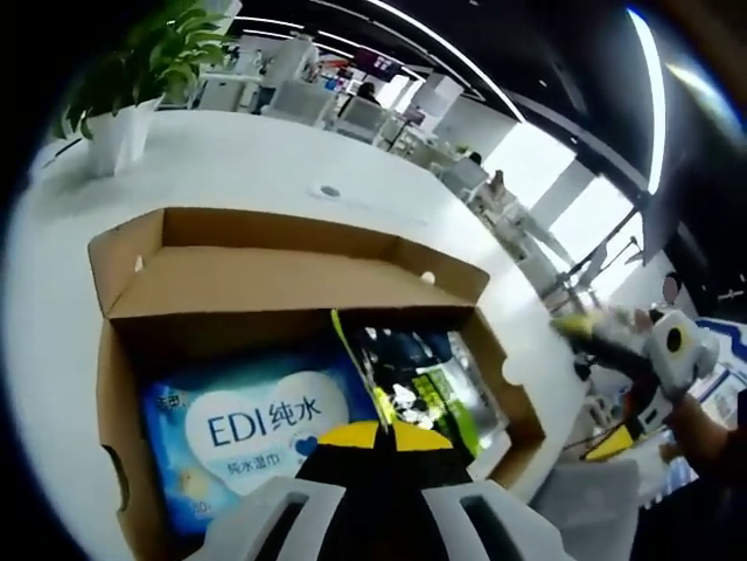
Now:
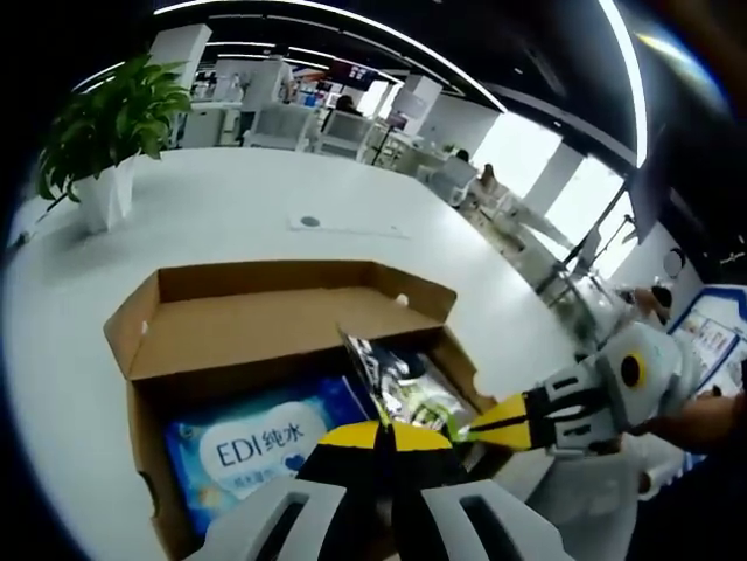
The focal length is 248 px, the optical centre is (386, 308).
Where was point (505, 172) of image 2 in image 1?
[514, 181]
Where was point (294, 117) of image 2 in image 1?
[315, 97]
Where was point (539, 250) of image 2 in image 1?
[542, 260]
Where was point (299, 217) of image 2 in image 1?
[319, 186]
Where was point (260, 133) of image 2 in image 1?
[278, 109]
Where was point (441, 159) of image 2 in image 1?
[454, 159]
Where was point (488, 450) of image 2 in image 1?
[513, 442]
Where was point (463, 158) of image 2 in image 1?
[476, 161]
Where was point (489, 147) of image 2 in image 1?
[502, 155]
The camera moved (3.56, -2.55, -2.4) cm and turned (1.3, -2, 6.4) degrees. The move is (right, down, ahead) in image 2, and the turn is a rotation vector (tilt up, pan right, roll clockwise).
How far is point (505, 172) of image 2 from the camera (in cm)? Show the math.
Match in image 1: (514, 181)
Lens distortion: too large to triangulate
Depth by eye ~ 384.7 cm
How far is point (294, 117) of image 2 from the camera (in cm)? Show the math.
Match in image 1: (315, 97)
Lens distortion: too large to triangulate
Depth by eye ~ 135.9 cm
